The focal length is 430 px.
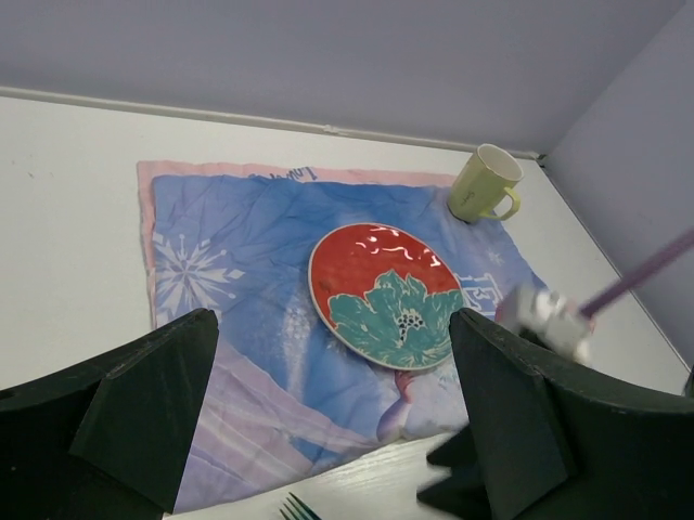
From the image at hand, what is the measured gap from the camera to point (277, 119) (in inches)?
27.66

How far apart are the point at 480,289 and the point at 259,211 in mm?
332

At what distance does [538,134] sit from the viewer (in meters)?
0.93

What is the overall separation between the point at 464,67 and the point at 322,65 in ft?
0.83

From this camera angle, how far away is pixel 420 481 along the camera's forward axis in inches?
16.74

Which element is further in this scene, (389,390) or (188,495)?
(389,390)

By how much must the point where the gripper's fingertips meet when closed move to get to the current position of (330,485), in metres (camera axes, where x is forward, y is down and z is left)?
(0.244, 0.189, 0.013)

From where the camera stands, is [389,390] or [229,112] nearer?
[389,390]

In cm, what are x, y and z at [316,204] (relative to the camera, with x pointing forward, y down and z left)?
(60.3, -8.8, 4.8)

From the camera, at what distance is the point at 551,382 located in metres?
0.08

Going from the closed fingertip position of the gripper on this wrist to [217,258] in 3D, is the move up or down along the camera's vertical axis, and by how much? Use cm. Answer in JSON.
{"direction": "up", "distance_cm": 2.5}

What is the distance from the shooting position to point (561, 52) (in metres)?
0.75

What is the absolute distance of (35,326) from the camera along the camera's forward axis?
0.38 meters

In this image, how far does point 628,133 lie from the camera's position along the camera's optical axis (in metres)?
0.82

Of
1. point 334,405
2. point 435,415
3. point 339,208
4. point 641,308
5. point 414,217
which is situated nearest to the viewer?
point 334,405

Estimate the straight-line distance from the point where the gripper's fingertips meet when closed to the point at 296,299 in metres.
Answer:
0.35

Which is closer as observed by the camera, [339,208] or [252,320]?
[252,320]

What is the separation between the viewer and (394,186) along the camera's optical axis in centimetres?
68.9

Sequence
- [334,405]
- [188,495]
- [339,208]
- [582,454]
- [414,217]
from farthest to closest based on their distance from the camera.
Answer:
1. [414,217]
2. [339,208]
3. [334,405]
4. [188,495]
5. [582,454]

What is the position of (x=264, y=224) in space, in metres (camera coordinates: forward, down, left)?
(0.544, -0.053, 0.110)

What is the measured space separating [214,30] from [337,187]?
269mm

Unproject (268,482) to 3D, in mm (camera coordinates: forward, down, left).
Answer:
(373, 192, 72)

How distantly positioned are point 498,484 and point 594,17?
857 mm

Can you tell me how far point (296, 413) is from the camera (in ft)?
1.36

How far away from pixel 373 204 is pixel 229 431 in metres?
0.39

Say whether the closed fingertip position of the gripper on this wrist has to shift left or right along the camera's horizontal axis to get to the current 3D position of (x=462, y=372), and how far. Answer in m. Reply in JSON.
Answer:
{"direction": "right", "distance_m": 0.042}

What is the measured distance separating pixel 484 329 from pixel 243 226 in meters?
0.45
